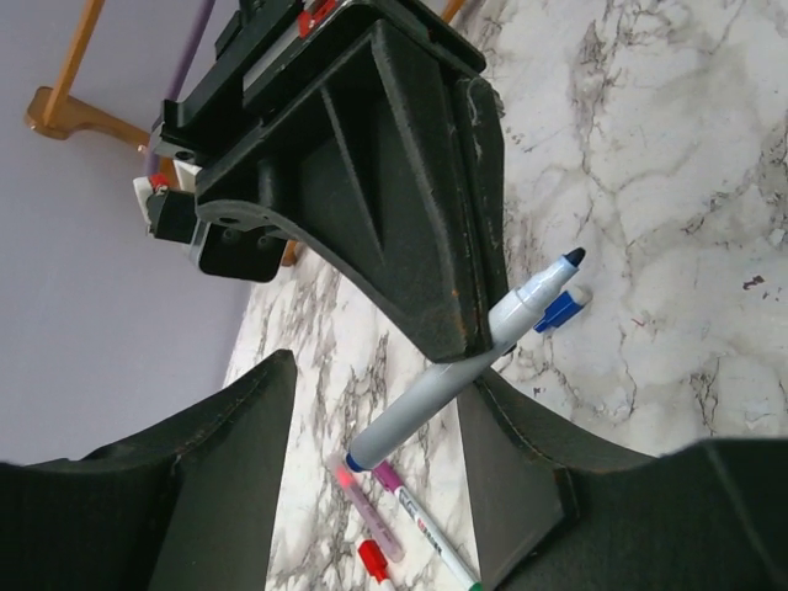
To close the gap between the red cap seen at (x=373, y=559) and the blue cap seen at (x=557, y=317) by moving only the red cap seen at (x=373, y=559), which way should the arm slide it in the image, left or right?
Answer:
Right.
Which way does the blue cap seen at (x=557, y=317) slide in the picture if it's pulled toward the purple cap seen at (x=395, y=483), right or left?
Answer:
Left.
